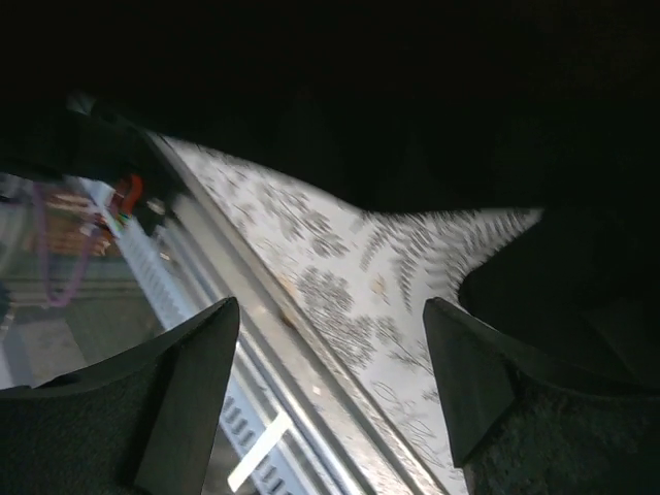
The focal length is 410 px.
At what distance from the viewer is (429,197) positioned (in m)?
0.249

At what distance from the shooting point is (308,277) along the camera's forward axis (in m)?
0.302

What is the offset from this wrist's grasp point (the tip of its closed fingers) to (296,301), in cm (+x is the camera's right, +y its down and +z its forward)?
(-2.8, 1.9, 15.8)

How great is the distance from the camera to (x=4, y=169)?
33.7cm

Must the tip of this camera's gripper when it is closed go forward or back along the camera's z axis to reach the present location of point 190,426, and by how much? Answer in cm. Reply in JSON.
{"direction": "back", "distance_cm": 5.2}

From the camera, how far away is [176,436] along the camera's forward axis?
0.089 meters

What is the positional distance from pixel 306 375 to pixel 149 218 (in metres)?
0.239

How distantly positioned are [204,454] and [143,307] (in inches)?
13.74

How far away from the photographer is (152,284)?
0.410m

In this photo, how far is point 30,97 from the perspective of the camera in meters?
0.331

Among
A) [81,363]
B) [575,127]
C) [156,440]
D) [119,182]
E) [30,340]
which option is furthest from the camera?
[30,340]

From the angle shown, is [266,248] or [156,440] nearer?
[156,440]

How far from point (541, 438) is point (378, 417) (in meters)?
0.214

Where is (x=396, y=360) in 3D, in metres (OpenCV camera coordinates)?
(0.040, 0.069, 0.259)

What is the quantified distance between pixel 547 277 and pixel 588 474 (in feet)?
0.572

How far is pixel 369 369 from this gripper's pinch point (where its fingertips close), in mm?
137

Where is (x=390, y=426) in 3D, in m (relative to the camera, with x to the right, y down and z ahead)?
(0.036, 0.112, 0.259)

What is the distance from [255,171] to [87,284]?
29.8cm

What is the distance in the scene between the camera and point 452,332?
0.370 feet

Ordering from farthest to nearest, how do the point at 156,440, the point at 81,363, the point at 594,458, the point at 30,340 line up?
the point at 30,340 > the point at 81,363 > the point at 156,440 > the point at 594,458

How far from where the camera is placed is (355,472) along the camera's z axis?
27.0 centimetres

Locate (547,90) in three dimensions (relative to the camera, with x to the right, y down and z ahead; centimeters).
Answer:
(10.8, -8.2, 20.1)

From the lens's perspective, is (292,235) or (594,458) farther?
(292,235)

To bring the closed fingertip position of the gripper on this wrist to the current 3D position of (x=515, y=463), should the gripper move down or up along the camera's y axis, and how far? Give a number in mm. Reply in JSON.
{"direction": "down", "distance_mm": 21}

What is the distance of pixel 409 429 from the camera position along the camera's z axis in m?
0.251

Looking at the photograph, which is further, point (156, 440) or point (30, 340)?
point (30, 340)

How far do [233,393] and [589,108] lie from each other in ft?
1.032
